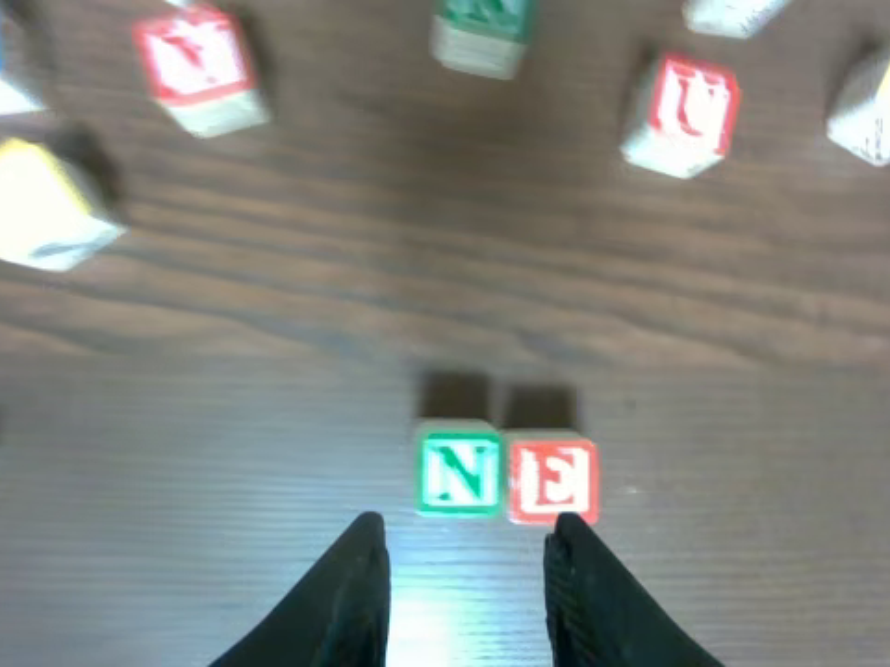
- Scanning the image from left to right, is the yellow-topped cube at (23, 201) passed before the red-topped cube at (690, 95)?
= yes
- If a cloth is pulled across the picture starting from the left edge, which gets covered first: the yellow-topped cube at (23, 201) or the red-topped cube at (690, 95)?
= the yellow-topped cube
